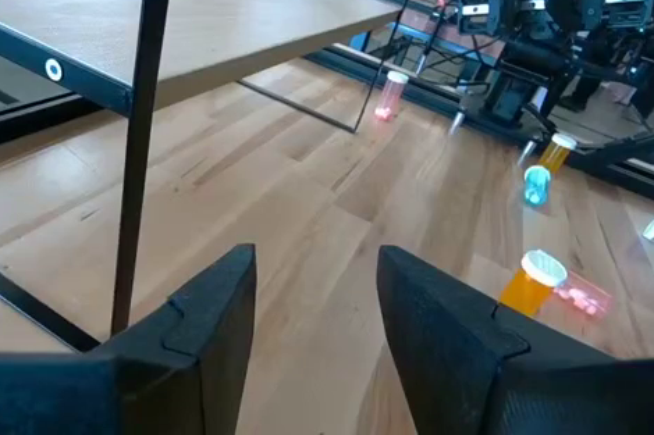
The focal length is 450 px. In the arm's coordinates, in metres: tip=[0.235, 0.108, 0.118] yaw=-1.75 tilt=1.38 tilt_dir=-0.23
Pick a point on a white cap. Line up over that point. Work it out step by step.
White cap: at (541, 267)
Going straight down, the gripper lands: below the image
Offset right in the image ≈ 0.178 m
Offset up in the image ≈ 0.133 m
Image right, in the arm's axes = (cos(yaw), sin(yaw)) = (cos(-1.75), sin(-1.75)) = (-0.178, -0.984)
Image up, in the arm's axes = (-sin(yaw), cos(yaw)) = (0.984, -0.178)
Move = offset right · image right + offset up · image up = 0.178 · (-0.178, -0.984) + 0.133 · (0.984, -0.178) = (0.099, -0.199) m
Target = tip + move = (0.235, 0.108) + (0.099, -0.199) = (0.334, -0.091) m
Distance to move = √(0.099² + (-0.199)²) = 0.222 m
Lined up already (within 0.02 m)? 0.222 ≥ 0.02, so no
